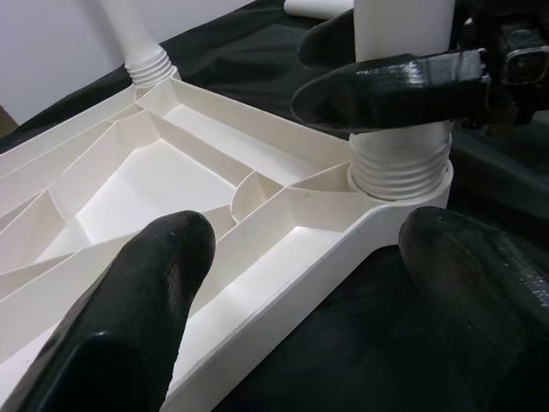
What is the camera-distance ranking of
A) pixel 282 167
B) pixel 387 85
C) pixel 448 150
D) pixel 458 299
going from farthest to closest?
pixel 282 167 → pixel 448 150 → pixel 387 85 → pixel 458 299

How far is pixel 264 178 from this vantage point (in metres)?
0.209

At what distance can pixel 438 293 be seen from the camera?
0.080m

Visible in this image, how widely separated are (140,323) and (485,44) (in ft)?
0.417

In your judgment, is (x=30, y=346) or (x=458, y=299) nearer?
(x=458, y=299)

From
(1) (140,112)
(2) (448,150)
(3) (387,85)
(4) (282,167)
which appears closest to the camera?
(3) (387,85)

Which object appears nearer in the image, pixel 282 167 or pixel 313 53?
pixel 313 53

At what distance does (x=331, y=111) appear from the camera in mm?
117

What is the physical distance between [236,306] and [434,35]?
146 mm

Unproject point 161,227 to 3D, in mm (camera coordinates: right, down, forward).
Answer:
(-26, 5, 82)

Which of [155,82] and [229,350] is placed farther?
[155,82]

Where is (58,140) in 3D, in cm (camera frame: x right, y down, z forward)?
(-19.4, -5.8, 32.1)

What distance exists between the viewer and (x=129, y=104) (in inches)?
13.80

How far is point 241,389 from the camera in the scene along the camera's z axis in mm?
153

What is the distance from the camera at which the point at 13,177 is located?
0.283m

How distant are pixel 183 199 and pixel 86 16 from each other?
0.380 meters

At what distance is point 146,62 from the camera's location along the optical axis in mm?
339

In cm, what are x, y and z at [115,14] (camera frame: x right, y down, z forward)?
(-14.1, -17.0, 31.6)

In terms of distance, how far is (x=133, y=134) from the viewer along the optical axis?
328mm

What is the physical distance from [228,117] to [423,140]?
202 millimetres

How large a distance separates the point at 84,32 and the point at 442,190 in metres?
0.519

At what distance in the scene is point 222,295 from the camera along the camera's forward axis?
0.189m

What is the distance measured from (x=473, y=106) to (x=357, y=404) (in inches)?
4.64
